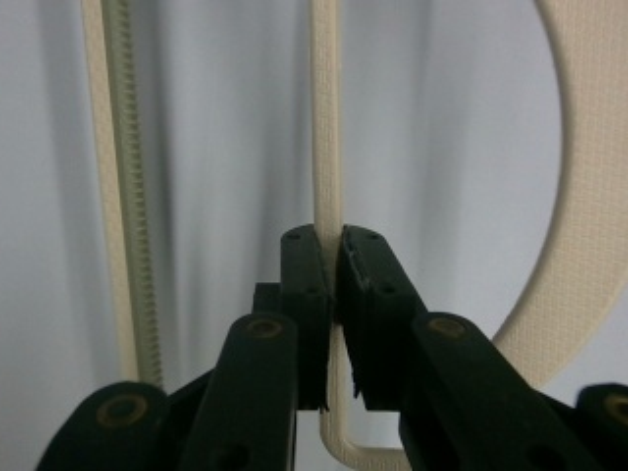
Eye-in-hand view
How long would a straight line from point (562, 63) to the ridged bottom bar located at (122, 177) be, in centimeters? ~11.0 cm
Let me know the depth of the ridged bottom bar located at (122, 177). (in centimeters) ~11.9 cm
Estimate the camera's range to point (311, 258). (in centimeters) ~8.4 cm
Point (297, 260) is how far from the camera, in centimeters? ~8.4 cm
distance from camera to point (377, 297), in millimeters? ~71 mm
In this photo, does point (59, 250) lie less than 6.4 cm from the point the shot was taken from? no
